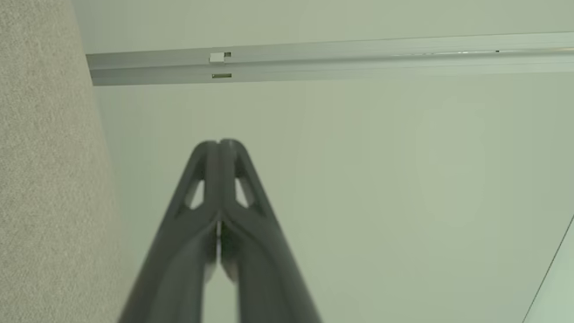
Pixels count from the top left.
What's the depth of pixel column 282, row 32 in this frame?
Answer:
69.8 centimetres.
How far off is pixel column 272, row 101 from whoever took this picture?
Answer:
76.2 centimetres.
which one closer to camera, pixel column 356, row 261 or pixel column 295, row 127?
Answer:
Pixel column 295, row 127.
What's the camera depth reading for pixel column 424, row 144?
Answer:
82.4 centimetres.
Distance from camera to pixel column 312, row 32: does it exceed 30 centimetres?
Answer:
Yes.
